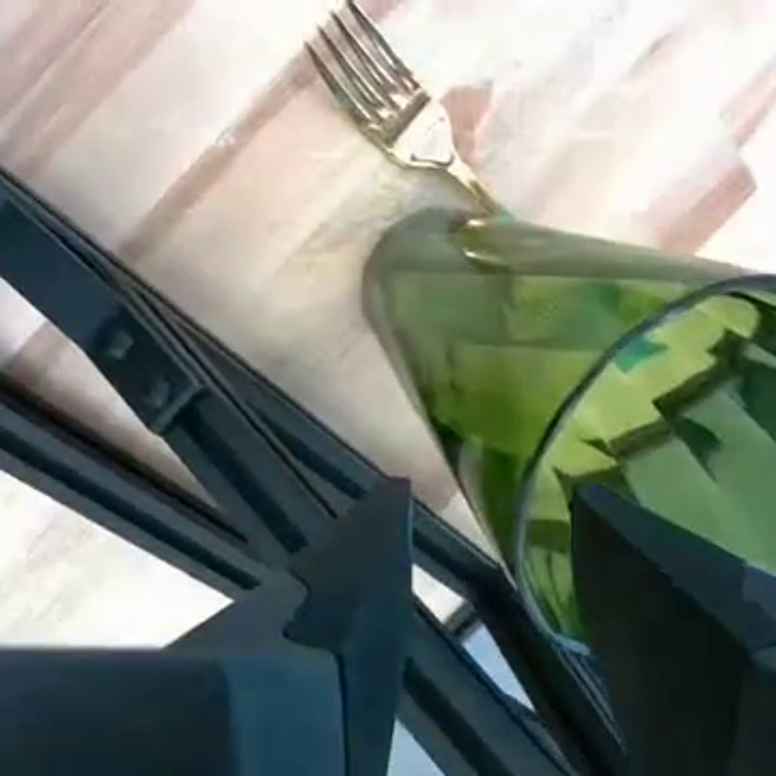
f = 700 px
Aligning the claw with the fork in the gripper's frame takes 1.0 inches left and 2.6 inches up.
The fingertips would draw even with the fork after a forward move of 6.4 inches.
